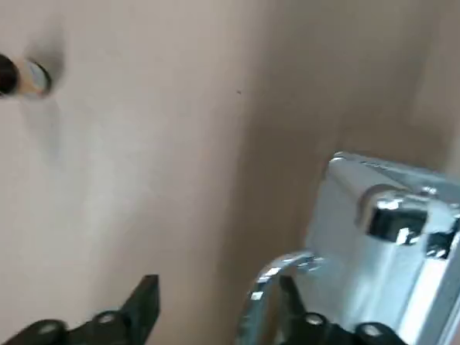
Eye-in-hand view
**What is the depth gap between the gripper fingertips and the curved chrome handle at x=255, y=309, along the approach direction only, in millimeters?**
58

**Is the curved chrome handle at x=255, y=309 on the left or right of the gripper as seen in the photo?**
right

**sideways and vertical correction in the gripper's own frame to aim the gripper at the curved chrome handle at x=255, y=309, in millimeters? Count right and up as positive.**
[21, -44]

